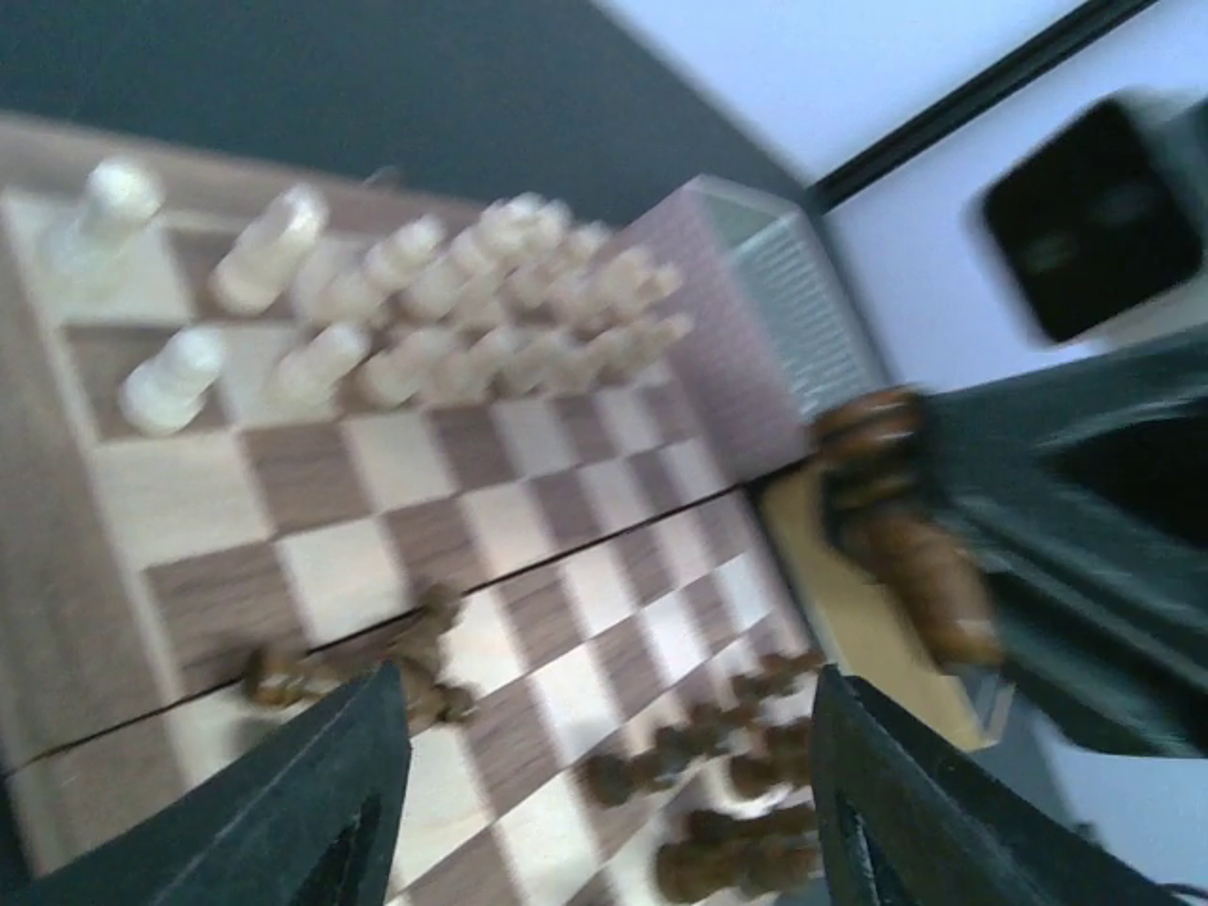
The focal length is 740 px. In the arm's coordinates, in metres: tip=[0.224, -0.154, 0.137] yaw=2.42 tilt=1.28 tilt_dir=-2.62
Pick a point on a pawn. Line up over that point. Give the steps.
Pawn: at (165, 387)
Going straight down, the gripper lands at: (244, 834)
Gap right in the picture ~ -0.053 m
Gap up in the picture ~ 0.077 m
Picture right, in the arm's axes = (cos(yaw), sin(yaw)) = (cos(2.42), sin(2.42)) = (-0.751, 0.661)
Picture up, in the arm's axes = (-sin(yaw), cos(yaw)) = (-0.661, -0.751)
Move = gap right * picture right + gap up * picture up = -0.053 * (-0.751, 0.661) + 0.077 * (-0.661, -0.751) = (-0.011, -0.093) m
Target = tip + move = (0.224, -0.154) + (-0.011, -0.093) = (0.213, -0.247) m
Length of the move = sqrt((-0.011)**2 + (-0.093)**2) = 0.094 m
Lined up before the move (within 0.02 m)? 0.094 >= 0.02, so no
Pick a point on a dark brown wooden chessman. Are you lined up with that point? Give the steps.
Dark brown wooden chessman: at (865, 438)
Going straight down, the gripper lands at: (244, 834)
Gap right in the picture ~ 0.005 m
Gap up in the picture ~ 0.027 m
Picture right, in the arm's axes = (cos(yaw), sin(yaw)) = (cos(2.42), sin(2.42)) = (-0.751, 0.661)
Picture up, in the arm's axes = (-sin(yaw), cos(yaw)) = (-0.661, -0.751)
Move = gap right * picture right + gap up * picture up = 0.005 * (-0.751, 0.661) + 0.027 * (-0.661, -0.751) = (-0.022, -0.017) m
Target = tip + move = (0.224, -0.154) + (-0.022, -0.017) = (0.202, -0.171) m
Length of the move = sqrt((-0.022)**2 + (-0.017)**2) = 0.028 m
Lined up (within 0.02 m)? 0.028 >= 0.02, so no
